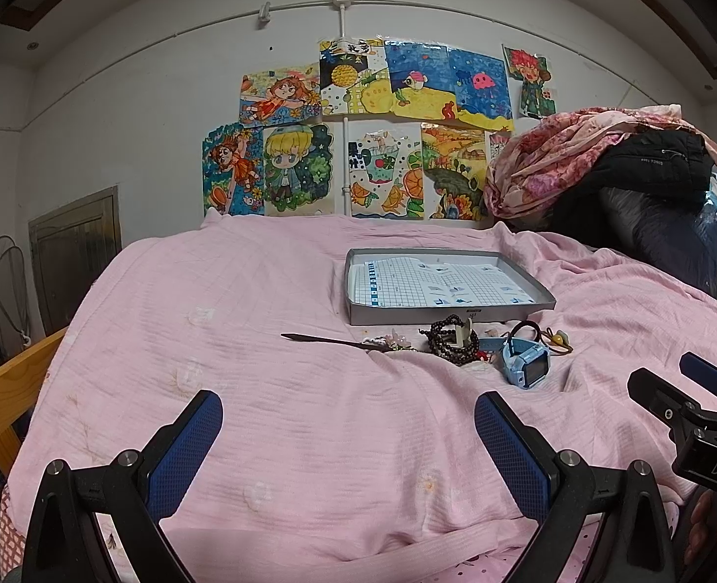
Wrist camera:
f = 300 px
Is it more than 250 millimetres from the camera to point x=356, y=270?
Yes
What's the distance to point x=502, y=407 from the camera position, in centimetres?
9.0 centimetres
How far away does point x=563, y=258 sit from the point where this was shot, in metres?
0.552 metres
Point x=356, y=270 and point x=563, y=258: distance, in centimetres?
45.6 centimetres
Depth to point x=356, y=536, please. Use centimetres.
15.8 centimetres
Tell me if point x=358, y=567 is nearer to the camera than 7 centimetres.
No
